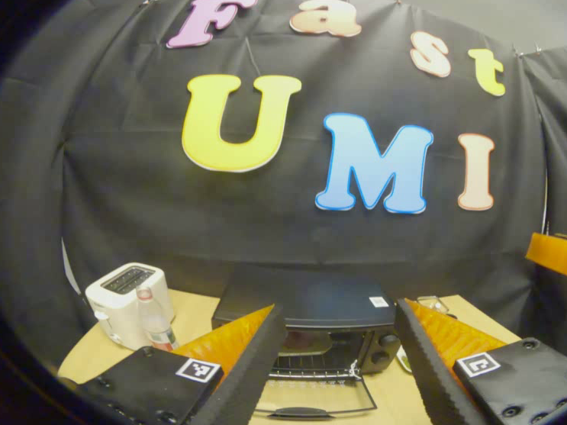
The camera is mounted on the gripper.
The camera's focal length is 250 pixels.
[INFO] distance from camera to the small bottle near (155, 322): 15.2 in
[INFO] distance from camera to pixel (194, 66): 25.3 in
[INFO] distance from camera to pixel (517, 261): 21.6 in
